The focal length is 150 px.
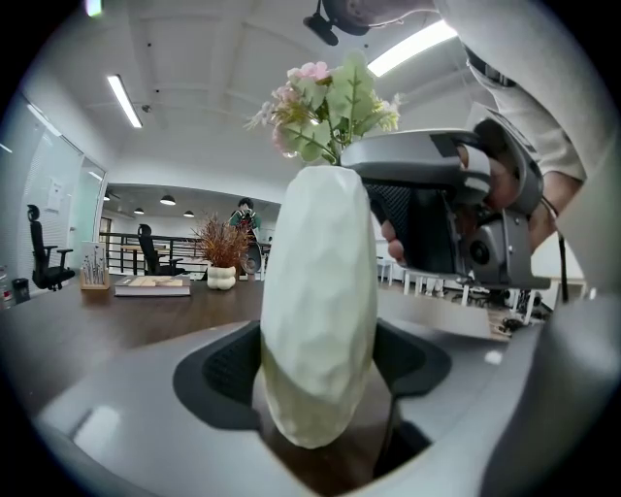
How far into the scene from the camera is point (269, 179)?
3.67m

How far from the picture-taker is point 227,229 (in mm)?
461

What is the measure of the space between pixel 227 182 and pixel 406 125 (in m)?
4.17

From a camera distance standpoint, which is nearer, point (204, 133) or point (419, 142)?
point (419, 142)

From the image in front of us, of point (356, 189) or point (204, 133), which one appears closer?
point (356, 189)

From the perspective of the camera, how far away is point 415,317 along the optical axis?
0.987 feet

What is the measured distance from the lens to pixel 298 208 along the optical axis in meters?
0.08

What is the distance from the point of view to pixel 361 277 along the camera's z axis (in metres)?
0.08

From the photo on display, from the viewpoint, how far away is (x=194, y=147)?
2.52m

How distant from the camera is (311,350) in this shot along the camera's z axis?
71 mm

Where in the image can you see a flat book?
(151, 286)

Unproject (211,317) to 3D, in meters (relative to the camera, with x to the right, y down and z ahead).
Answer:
(-0.222, 0.152, 0.264)

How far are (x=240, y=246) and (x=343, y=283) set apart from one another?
51.8 centimetres

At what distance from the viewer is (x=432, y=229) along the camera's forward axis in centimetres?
9.9

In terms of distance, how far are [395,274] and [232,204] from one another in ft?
20.16

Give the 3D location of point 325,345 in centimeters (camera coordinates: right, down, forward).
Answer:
(0.7, 5.3, 7.1)

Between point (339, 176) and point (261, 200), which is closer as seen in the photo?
point (339, 176)

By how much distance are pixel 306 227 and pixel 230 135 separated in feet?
14.68
